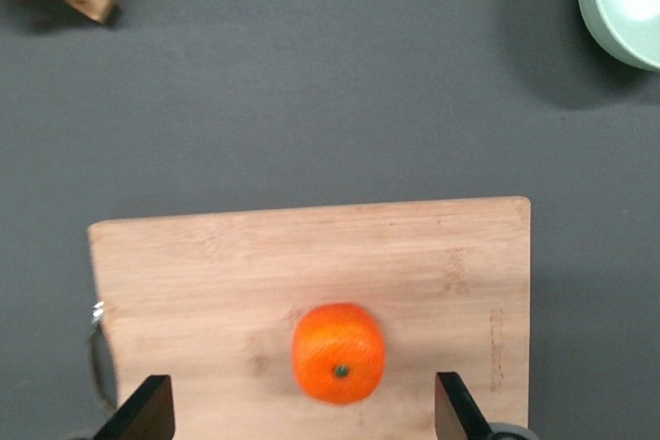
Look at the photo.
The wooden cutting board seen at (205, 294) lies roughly 0.202 metres from the fingertips.
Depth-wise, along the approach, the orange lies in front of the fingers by 0.129 metres.
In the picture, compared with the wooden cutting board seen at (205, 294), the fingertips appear lower.
